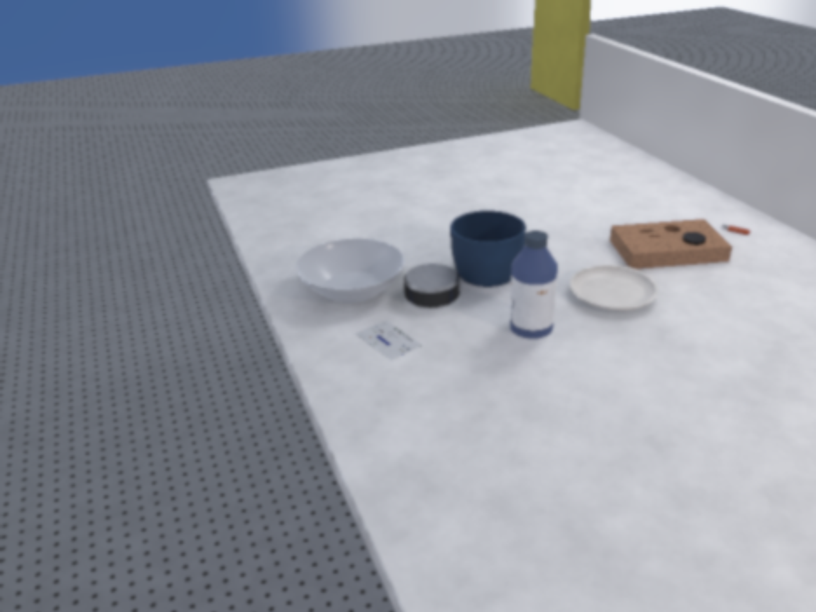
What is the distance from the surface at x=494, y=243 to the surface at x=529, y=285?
14 centimeters
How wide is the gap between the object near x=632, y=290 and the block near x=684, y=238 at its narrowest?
2 centimeters
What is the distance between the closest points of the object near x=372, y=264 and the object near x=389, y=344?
5 centimeters
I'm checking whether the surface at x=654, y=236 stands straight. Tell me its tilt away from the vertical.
90 deg
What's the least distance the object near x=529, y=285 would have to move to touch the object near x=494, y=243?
8 centimeters
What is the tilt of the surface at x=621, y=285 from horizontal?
2 deg
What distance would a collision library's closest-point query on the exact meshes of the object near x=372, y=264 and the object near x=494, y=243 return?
8 centimeters
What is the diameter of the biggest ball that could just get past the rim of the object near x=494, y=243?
11 centimeters
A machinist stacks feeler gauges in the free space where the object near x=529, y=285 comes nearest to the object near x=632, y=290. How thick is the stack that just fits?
6 centimeters
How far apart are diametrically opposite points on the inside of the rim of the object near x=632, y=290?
12 centimeters
